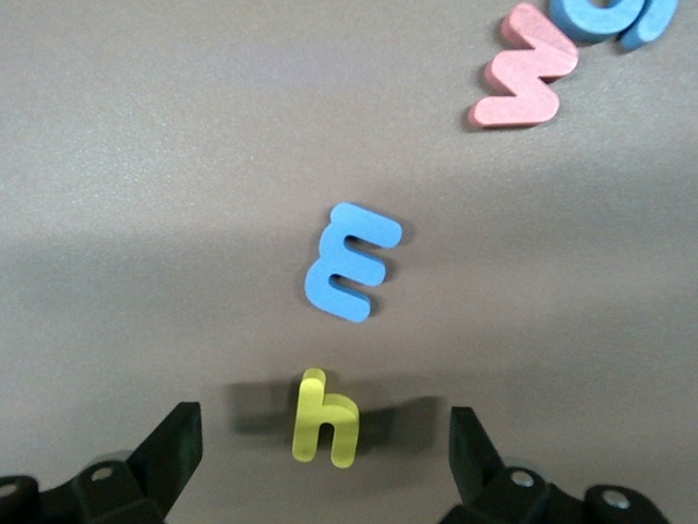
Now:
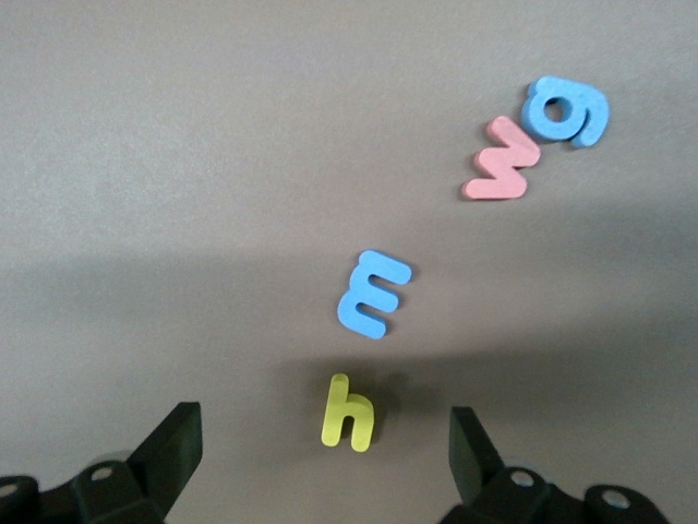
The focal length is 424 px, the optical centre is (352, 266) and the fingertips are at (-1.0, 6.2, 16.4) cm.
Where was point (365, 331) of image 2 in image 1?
[343, 312]
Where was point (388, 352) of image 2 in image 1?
[374, 339]
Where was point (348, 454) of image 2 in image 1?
[327, 473]
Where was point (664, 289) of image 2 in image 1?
out of view
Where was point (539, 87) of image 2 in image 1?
out of view
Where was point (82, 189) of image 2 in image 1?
out of view
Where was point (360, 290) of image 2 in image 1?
[334, 258]
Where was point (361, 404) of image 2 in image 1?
[342, 407]
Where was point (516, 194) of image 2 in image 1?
[544, 117]
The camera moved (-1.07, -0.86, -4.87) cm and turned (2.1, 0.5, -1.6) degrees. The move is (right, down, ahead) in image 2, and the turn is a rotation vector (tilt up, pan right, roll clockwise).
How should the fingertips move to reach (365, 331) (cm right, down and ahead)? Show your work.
Same point in image 1: (343, 312)
Lens distortion: small
Corrected for the turn = (343, 312) rotated by (-2.1, -0.5, 1.6) degrees = (338, 327)
Shift in x = 338 - 365 = -27 px
Pixels from centre = 338 - 352 = -14 px
Depth = (focal length * move right - pixels from centre * move ahead) / shift = (424 * (-1.07) - (-14) * (-4.87)) / (-27) = (-453.68 - 68.18) / (-27) = -521.86 / (-27) = 19.3 cm
Right of the camera = (x - centre x) * depth / focal length = (365 - 352) * 19.3 / 424 = 0.6 cm
Down from the camera = (y - centre y) * depth / focal length = (331 - 266) * 19.3 / 424 = 3.0 cm
Offset = (right, down, depth) - fingertips = (0.6, 3.0, 19.3) - (-1.0, 6.2, 16.4) = (1.6, -3.2, 2.9) cm
Would closing now pinch that exact spot? no
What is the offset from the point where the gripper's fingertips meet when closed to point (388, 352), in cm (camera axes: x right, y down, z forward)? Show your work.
Same point in image 1: (374, 339)
Lens distortion: small
Corrected for the turn = (374, 339) rotated by (-2.1, -0.5, 1.6) degrees = (368, 356)
Shift in x = 368 - 388 = -20 px
Pixels from centre = 368 - 352 = 16 px
Depth = (focal length * move right - pixels from centre * move ahead) / shift = (424 * (-1.07) - 16 * (-4.87)) / (-20) = (-453.68 - (-77.92)) / (-20) = -375.76 / (-20) = 18.8 cm
Right of the camera = (x - centre x) * depth / focal length = (388 - 352) * 18.8 / 424 = 1.6 cm
Down from the camera = (y - centre y) * depth / focal length = (352 - 266) * 18.8 / 424 = 3.8 cm
Offset = (right, down, depth) - fingertips = (1.6, 3.8, 18.8) - (-1.0, 6.2, 16.4) = (2.6, -2.4, 2.4) cm
Would closing now pinch that exact spot? no
